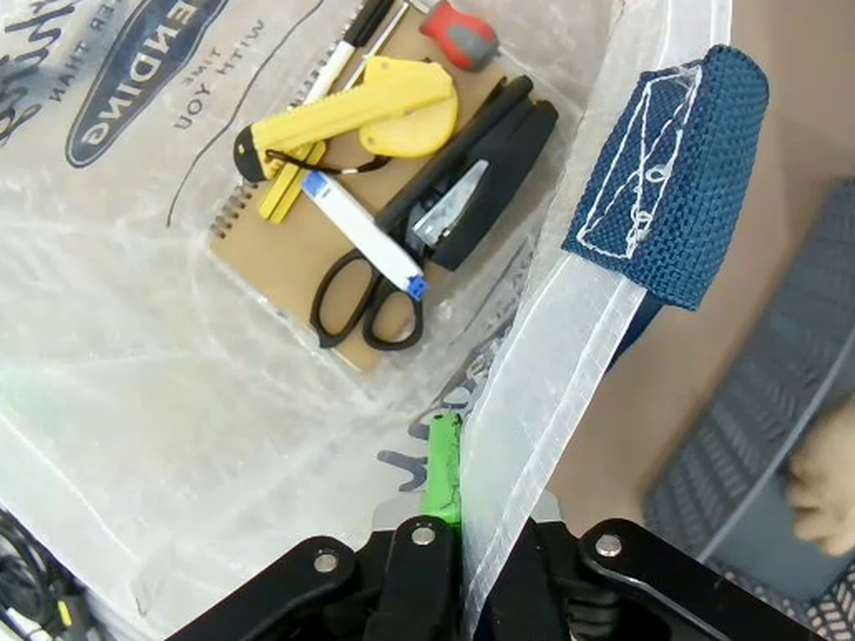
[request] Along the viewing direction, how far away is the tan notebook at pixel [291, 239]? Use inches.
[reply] 11.1 in
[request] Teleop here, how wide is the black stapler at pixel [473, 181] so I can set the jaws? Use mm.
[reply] 35 mm
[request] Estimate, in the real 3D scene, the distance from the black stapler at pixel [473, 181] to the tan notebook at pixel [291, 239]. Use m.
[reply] 0.093 m
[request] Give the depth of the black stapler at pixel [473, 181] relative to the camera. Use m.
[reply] 0.241 m
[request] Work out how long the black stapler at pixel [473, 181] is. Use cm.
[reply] 7.8 cm
